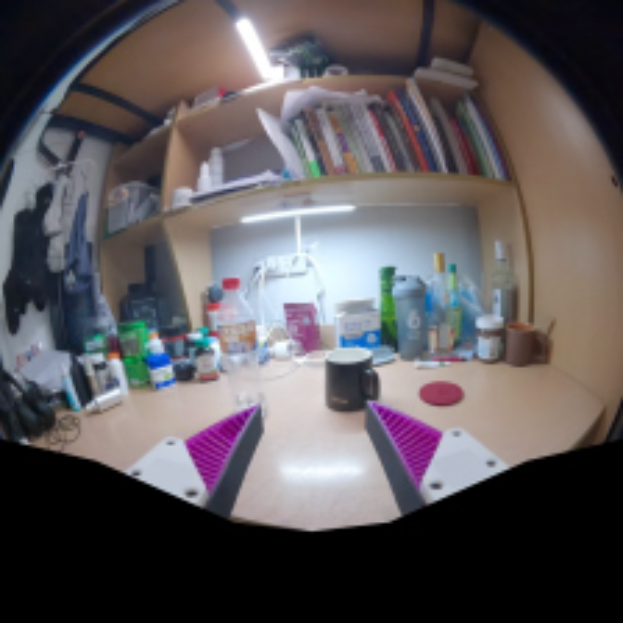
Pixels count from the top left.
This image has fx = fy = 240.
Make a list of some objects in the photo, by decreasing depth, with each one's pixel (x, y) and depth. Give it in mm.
- green bottle: [387, 273], 689 mm
- gray shaker bottle: [407, 290], 590 mm
- clear glass bottle: [504, 285], 525 mm
- book: [374, 148], 512 mm
- book: [390, 165], 509 mm
- book: [324, 120], 493 mm
- book: [468, 154], 457 mm
- red round coaster: [440, 393], 411 mm
- black mug: [351, 379], 405 mm

